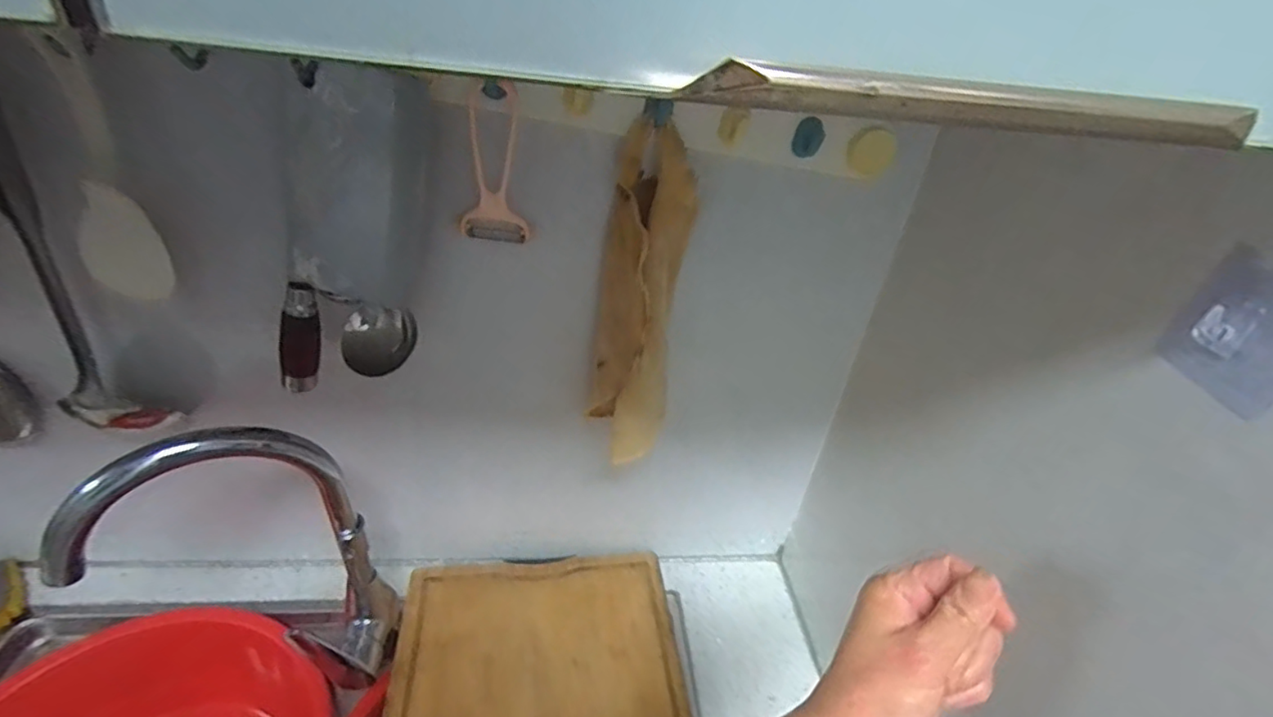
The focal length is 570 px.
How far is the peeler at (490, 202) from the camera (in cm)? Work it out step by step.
Edges: (496, 82), (496, 241)
Actual size: about 13.2 cm
Apparent size = 241 - 82 = 159 px
Distance from the camera = focal length * actual size / apparent size = 570 * 13.2 / 159 = 47.3 cm
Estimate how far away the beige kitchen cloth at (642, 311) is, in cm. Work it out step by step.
Edges: (668, 119), (612, 463)
Actual size: about 31.4 cm
Apparent size = sqrt((668 - 612)^2 + (463 - 119)^2) = 349 px
Distance from the camera = focal length * actual size / apparent size = 570 * 31.4 / 349 = 51.3 cm
